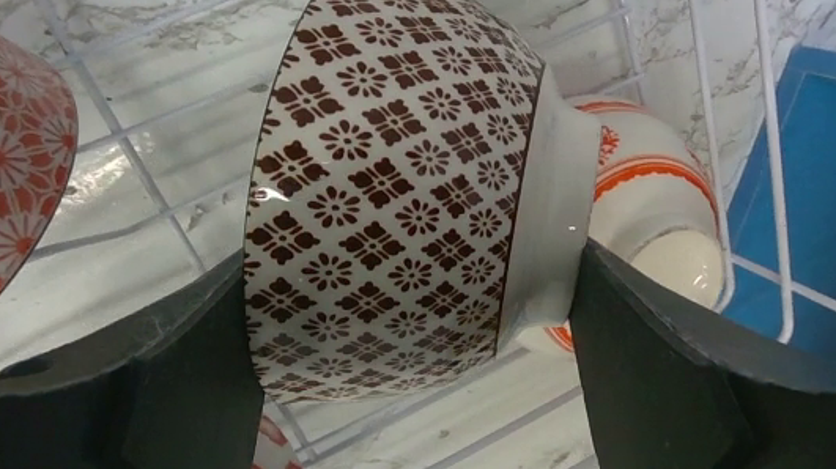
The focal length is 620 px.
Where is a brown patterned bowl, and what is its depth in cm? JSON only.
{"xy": [421, 202], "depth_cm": 11.2}
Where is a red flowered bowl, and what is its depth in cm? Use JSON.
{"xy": [0, 104], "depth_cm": 13.0}
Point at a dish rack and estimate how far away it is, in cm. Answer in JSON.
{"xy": [487, 455], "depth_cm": 33.2}
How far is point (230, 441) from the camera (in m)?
0.109
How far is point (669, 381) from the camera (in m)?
0.085
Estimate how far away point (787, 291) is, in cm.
24.2
